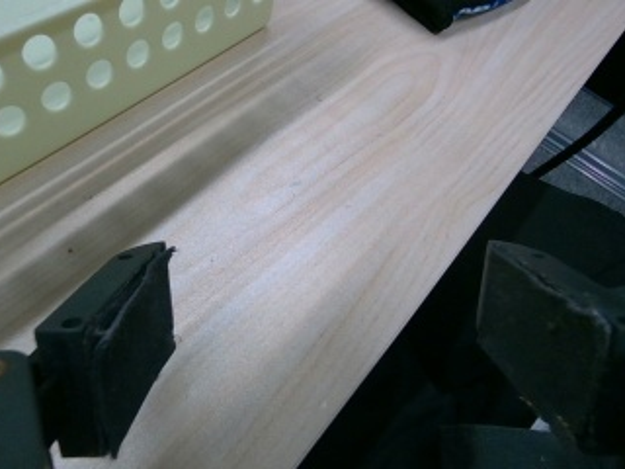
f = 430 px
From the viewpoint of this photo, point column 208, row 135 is 15.3 centimetres away.
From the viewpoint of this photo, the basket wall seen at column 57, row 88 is 11.9 centimetres away.
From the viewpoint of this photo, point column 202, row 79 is 16.7 centimetres away.
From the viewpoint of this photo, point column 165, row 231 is 13.1 centimetres away.
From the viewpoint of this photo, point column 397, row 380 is 25.0 centimetres away.
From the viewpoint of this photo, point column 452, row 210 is 16.1 centimetres away.
